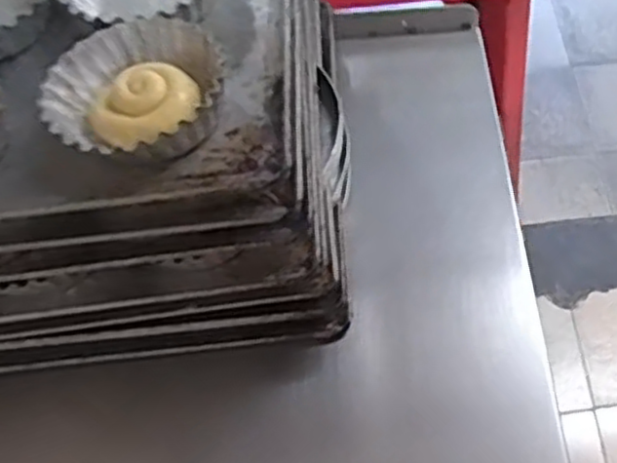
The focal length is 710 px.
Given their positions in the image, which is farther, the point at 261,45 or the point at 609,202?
the point at 609,202

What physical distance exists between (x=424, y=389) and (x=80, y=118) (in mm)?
323

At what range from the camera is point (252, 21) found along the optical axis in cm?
49.2

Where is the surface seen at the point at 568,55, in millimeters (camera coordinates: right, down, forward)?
(719, -495, 1911)

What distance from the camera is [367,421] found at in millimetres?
591

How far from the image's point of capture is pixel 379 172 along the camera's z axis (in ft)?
2.16

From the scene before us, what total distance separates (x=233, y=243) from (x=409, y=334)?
0.658 feet

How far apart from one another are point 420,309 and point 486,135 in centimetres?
19.2

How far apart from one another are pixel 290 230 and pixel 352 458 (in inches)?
9.20

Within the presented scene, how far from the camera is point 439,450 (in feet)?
1.90

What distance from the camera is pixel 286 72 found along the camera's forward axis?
45.7 centimetres

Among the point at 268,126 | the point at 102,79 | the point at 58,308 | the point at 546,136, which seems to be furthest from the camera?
the point at 546,136

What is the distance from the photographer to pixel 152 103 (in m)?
0.44

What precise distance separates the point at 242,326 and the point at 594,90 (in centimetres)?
155.7

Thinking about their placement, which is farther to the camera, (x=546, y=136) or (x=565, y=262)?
(x=546, y=136)

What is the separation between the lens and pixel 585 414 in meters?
1.29

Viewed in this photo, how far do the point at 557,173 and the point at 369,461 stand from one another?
125.1 centimetres

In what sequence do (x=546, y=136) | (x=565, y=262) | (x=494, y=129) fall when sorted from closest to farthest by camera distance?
(x=494, y=129) < (x=565, y=262) < (x=546, y=136)

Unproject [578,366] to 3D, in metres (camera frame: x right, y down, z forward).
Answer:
(0.541, 0.270, 1.337)

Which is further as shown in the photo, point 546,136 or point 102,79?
point 546,136

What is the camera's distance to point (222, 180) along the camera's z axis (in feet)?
1.36

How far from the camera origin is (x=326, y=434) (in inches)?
23.46

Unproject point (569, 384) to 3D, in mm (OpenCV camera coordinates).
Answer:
(516, 303, 1318)
